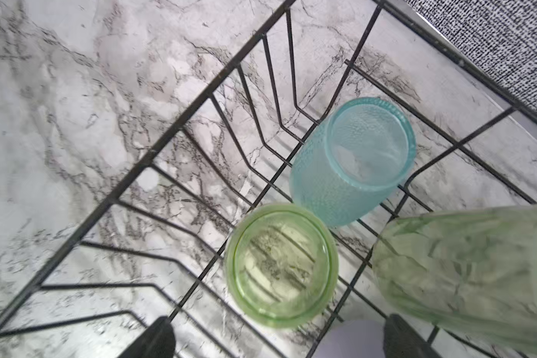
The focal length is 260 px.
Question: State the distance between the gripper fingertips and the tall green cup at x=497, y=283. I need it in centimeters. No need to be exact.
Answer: About 10 centimetres.

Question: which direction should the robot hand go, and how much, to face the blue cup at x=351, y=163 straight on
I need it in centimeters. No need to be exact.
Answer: Shift 4 centimetres right and 3 centimetres up.

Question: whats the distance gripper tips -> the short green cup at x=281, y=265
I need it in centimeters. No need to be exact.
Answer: 5 centimetres away.

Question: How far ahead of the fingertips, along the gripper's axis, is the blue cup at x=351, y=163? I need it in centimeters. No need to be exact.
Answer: Close to 7 centimetres.

